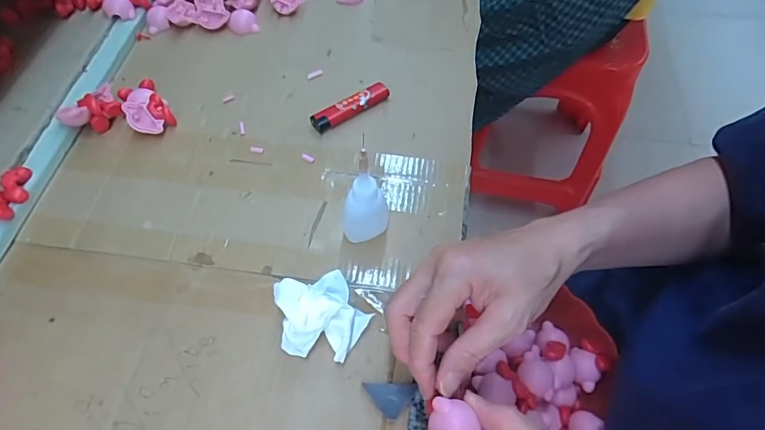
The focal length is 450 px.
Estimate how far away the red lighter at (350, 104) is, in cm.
41.2
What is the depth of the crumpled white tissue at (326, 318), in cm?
30.6
